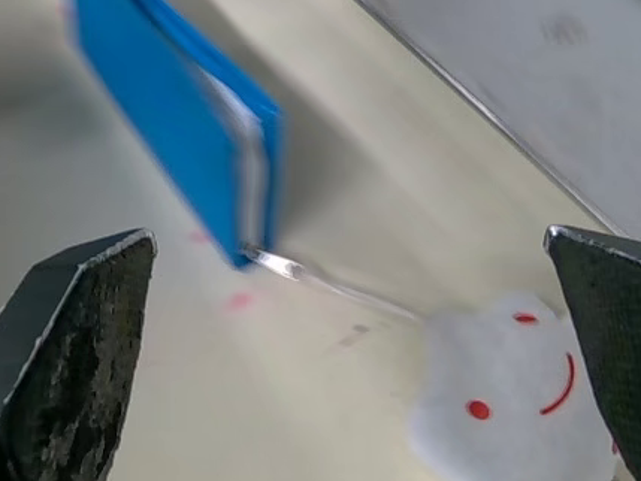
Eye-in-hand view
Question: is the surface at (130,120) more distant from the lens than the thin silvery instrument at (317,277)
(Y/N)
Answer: Y

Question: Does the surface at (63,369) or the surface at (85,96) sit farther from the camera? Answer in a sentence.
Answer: The surface at (85,96) is further.

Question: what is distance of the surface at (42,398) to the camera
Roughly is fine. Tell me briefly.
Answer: Close to 61 millimeters.

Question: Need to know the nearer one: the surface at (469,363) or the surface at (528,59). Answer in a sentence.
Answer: It's the surface at (469,363).

